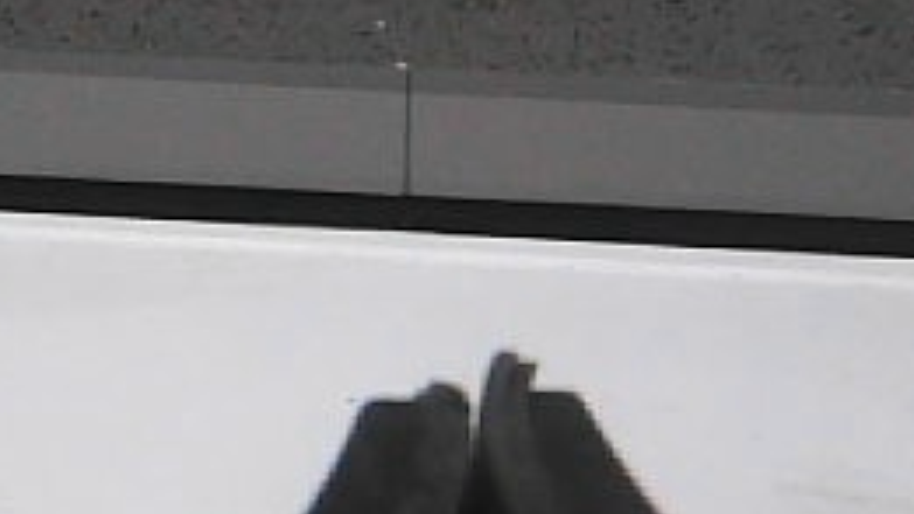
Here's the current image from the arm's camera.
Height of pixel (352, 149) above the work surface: 0.02 metres
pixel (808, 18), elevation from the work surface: 0.08 metres
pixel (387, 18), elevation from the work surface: 0.07 metres
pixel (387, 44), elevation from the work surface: 0.06 metres
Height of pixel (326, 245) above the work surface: 0.00 metres
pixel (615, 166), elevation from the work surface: 0.02 metres
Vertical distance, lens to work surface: 0.26 metres
